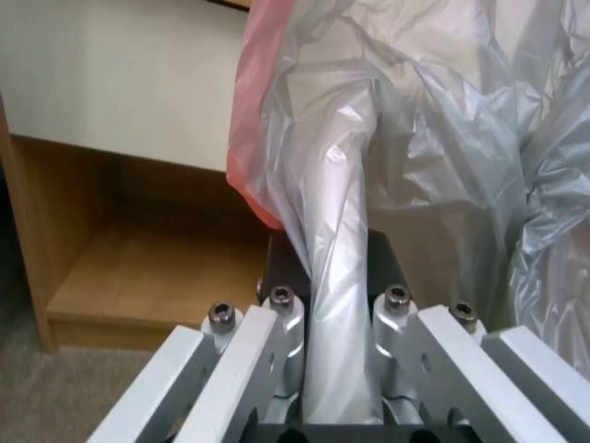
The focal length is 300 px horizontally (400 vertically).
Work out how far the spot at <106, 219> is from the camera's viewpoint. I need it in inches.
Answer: about 24.0 in
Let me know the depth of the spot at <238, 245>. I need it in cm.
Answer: about 64.6 cm
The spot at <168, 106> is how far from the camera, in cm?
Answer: about 34.8 cm
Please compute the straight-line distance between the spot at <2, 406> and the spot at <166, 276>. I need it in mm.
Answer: about 244 mm
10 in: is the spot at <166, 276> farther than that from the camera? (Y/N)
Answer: Y
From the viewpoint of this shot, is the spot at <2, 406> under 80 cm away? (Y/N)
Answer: Y
